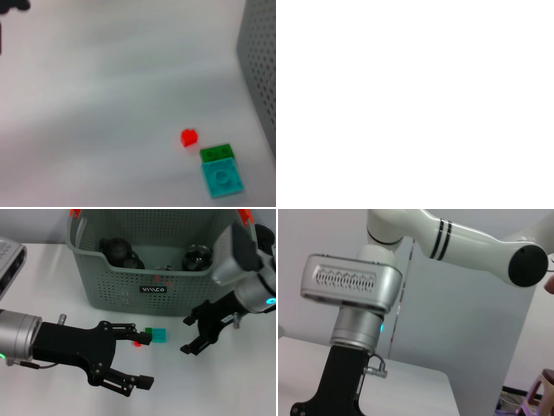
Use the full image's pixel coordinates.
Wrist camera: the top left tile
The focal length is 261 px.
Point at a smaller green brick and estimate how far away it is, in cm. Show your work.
Pixel: (216, 152)
Edges: (200, 155), (232, 151)
Apparent span = √((232 − 200)² + (155 − 151)²) = 32 px
True span ≈ 3.2 cm
Distance = focal length × true span ÷ apparent span = 261 × 3.2 ÷ 32 = 26.1 cm
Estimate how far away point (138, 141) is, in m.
0.30
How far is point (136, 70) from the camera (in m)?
0.36
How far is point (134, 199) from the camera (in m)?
0.27
